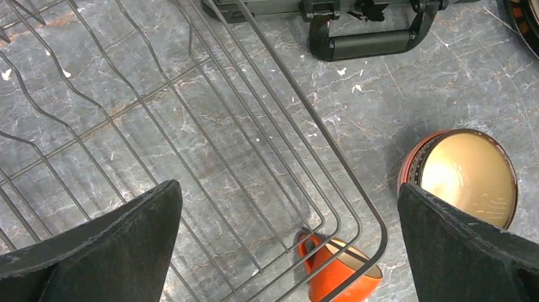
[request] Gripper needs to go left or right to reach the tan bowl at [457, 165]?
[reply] Right, that's it.
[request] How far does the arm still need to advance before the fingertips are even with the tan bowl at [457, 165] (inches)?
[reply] Something like 6 inches.
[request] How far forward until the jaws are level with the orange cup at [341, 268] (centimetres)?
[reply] About 4 centimetres along the axis.
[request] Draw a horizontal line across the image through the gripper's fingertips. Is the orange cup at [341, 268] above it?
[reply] No.
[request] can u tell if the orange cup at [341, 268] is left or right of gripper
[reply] Right for the orange cup at [341, 268].
